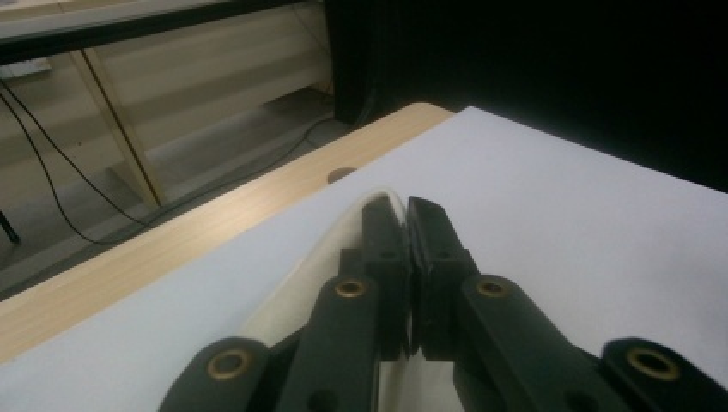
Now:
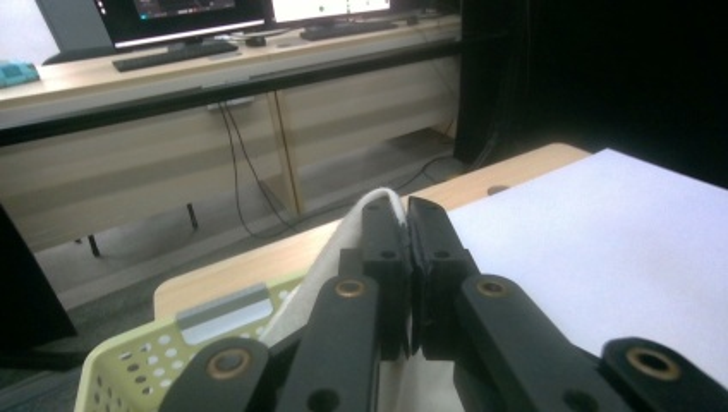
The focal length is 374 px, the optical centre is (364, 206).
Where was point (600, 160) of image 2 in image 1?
[462, 121]
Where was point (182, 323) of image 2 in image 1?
out of view
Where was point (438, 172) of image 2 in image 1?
[322, 137]
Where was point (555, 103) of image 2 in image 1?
[428, 53]
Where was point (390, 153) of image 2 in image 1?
[269, 120]
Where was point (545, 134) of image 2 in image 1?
[421, 88]
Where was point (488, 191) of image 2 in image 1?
[329, 177]
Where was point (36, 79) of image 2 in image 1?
out of view
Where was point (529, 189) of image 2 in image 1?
[376, 171]
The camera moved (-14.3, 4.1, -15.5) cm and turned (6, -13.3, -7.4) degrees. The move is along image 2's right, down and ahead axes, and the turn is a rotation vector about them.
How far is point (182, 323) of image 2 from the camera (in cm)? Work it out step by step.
In image 1: out of view, so can't triangulate
Depth by eye: about 31.5 cm
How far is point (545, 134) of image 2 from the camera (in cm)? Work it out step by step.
In image 1: (421, 88)
Lens distortion: small
With the camera's turn undone = (421, 88) rotated by (-6, 13.3, 7.4) degrees = (525, 138)
Disparity in x = 525 - 545 = -20 px
Pixels from centre = 525 - 364 = 161 px
Depth = (focal length * move right - pixels from centre * move ahead) / disparity = (374 * (-14.3) - 161 * (-15.5)) / (-20) = (-5348.2 - (-2495.5)) / (-20) = -2852.7 / (-20) = 142.6 cm
